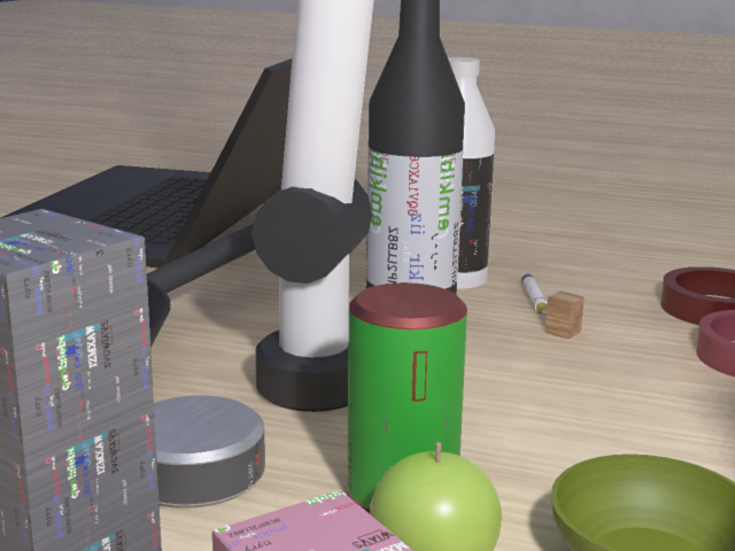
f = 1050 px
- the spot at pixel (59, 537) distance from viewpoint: 45 cm
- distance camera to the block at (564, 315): 86 cm
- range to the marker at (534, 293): 93 cm
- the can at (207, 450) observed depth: 60 cm
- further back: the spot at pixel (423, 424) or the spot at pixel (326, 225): the spot at pixel (326, 225)
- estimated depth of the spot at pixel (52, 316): 43 cm
